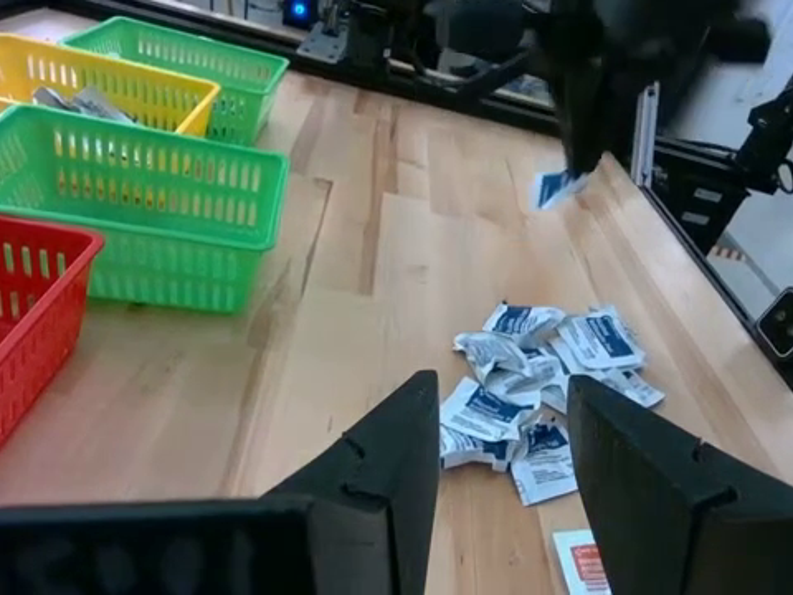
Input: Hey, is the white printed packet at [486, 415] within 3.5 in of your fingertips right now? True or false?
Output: false
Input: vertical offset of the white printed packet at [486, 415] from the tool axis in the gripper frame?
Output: down: 4.1 in
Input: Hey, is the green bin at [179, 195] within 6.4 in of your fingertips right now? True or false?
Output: false
